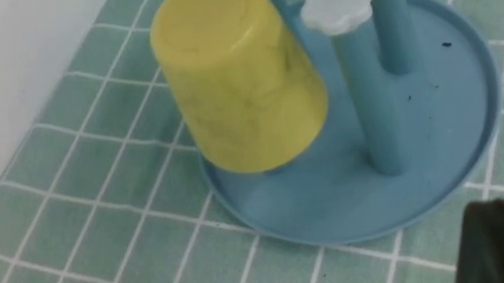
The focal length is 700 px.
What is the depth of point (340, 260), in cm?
36.7
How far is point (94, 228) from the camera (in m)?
0.434
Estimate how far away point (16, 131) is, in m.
0.493
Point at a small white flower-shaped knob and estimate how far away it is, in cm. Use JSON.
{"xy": [336, 7], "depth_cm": 29.1}
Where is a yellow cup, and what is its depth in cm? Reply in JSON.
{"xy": [249, 91], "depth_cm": 31.3}
